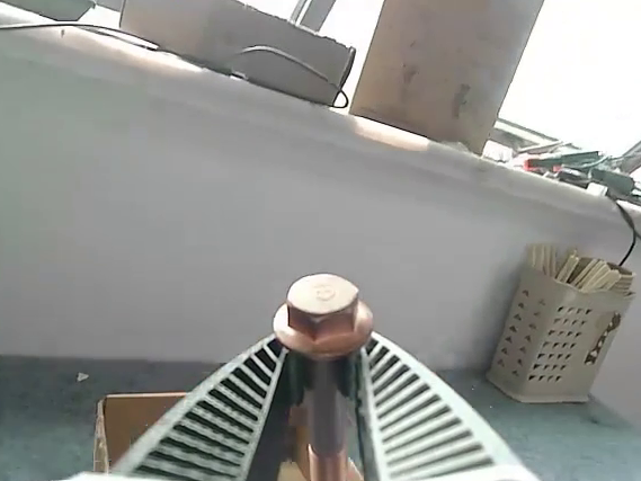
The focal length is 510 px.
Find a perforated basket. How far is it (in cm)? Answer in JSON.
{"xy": [559, 332], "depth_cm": 61.2}
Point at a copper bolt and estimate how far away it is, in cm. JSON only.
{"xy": [325, 314], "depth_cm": 11.1}
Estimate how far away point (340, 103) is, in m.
0.43
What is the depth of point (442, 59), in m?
0.52
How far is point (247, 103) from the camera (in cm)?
40.6
